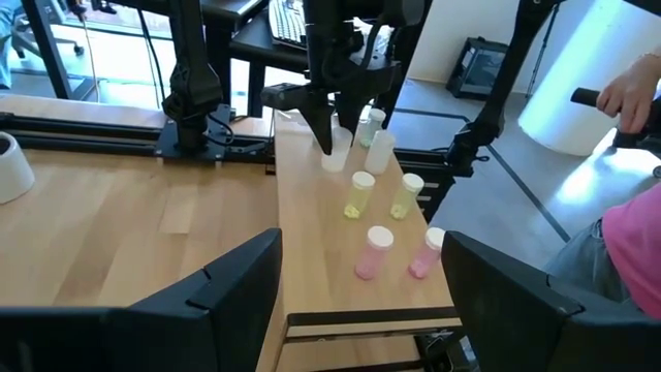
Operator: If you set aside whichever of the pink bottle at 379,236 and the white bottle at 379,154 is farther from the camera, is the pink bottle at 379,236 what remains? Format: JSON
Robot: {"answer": "yes"}
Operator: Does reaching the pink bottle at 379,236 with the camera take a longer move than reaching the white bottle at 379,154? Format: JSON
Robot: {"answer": "no"}
